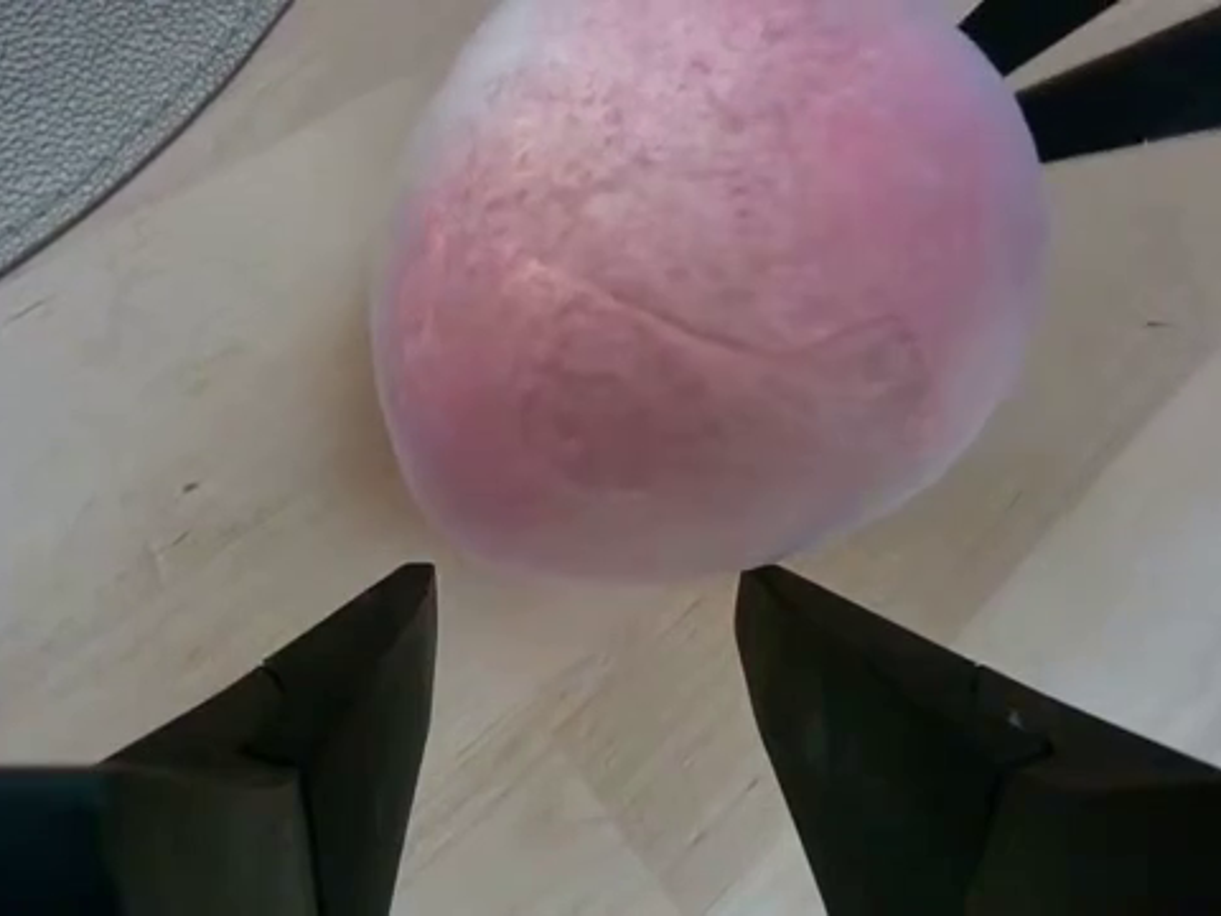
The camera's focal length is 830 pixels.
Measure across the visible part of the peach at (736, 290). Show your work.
Real size: about 7.5 cm
Endpoints: (377, 290), (1041, 290)
Size in pixels = 1041 - 377 = 664 px
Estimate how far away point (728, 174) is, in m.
0.08
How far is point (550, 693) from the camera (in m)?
0.14
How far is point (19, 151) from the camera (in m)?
0.12
